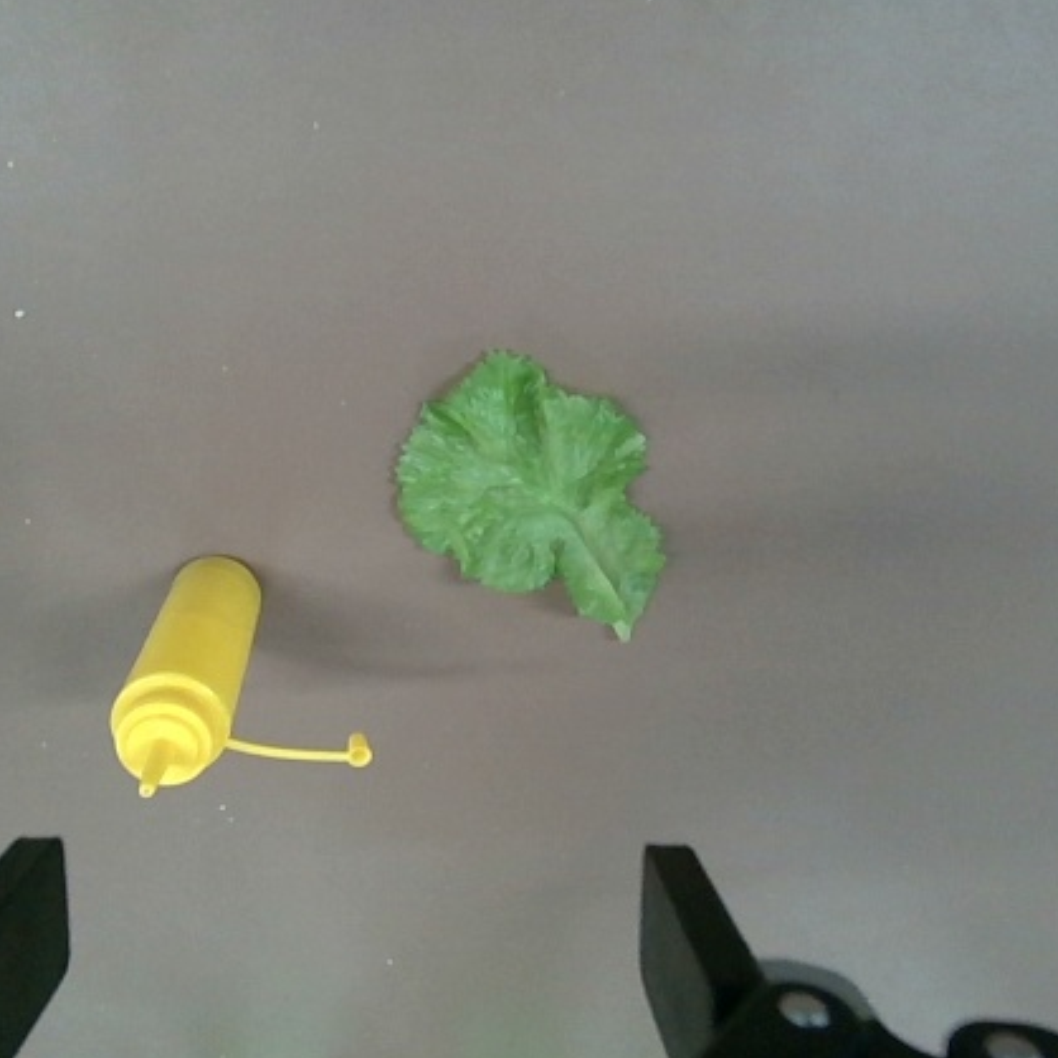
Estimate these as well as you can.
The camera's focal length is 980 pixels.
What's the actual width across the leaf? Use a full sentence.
To fit around the leaf, the fingers should spread 145mm.
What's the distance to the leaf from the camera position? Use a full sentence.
The camera is separated from the leaf by 494mm.
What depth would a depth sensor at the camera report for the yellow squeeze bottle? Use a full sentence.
The image puts the yellow squeeze bottle at a depth of 383mm.
